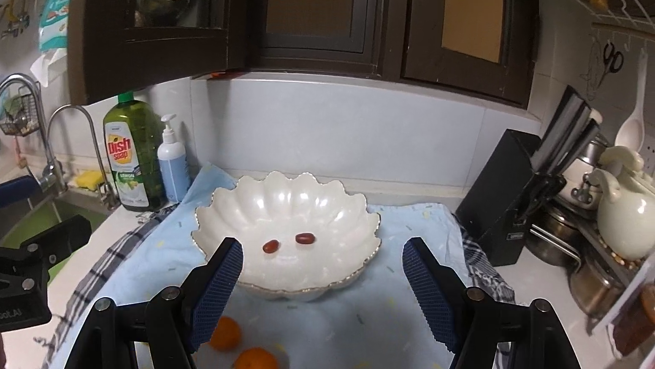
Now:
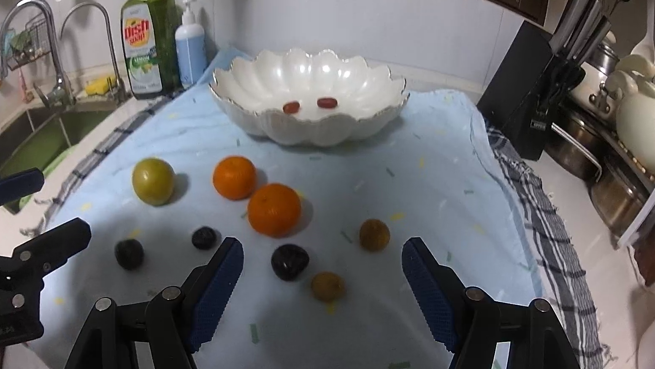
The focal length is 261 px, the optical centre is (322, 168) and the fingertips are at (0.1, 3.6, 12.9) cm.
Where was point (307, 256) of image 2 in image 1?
out of view
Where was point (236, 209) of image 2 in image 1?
[226, 361]
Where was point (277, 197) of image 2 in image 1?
[260, 362]
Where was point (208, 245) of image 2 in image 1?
out of view
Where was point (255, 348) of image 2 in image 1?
out of view
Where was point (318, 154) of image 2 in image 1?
[295, 303]
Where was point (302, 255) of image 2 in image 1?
out of view
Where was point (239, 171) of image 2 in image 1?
[226, 332]
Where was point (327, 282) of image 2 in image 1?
out of view
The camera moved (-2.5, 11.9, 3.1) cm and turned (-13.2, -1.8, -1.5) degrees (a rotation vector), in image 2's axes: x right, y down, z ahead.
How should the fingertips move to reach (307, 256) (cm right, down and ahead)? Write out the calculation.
In image 1: out of view, so can't triangulate
Depth by eye ~ 18.9 cm
Right of the camera ~ -1.1 cm
Down from the camera ~ 6.7 cm
Offset = (right, down, depth) - fingertips = (-1.1, 6.7, 18.9) - (0.1, 3.6, 12.9) = (-1.2, 3.1, 6.0) cm
Would closing now pinch that exact spot? no
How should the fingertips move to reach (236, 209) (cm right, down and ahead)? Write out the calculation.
In image 1: (226, 361)
Lens distortion: too large to triangulate
Depth by eye ~ 23.8 cm
Right of the camera ~ -8.3 cm
Down from the camera ~ 4.0 cm
Offset = (right, down, depth) - fingertips = (-8.3, 4.0, 23.8) - (0.1, 3.6, 12.9) = (-8.4, 0.4, 10.9) cm
Would closing now pinch that exact spot? no
